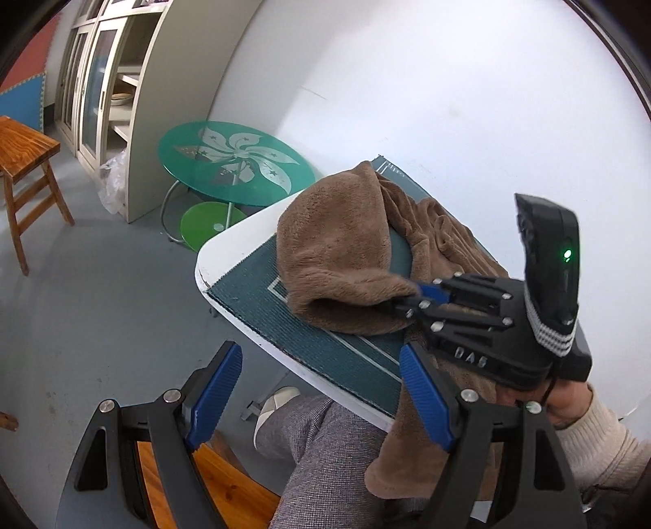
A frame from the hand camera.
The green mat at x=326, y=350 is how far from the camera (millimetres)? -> 152 millimetres.
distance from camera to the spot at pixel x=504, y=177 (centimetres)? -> Depth: 55.3 centimetres.
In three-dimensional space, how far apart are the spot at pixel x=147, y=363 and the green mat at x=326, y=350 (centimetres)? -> 78.9 centimetres or so.
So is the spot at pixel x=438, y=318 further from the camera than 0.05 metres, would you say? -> Yes
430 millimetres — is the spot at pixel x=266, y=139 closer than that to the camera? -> No
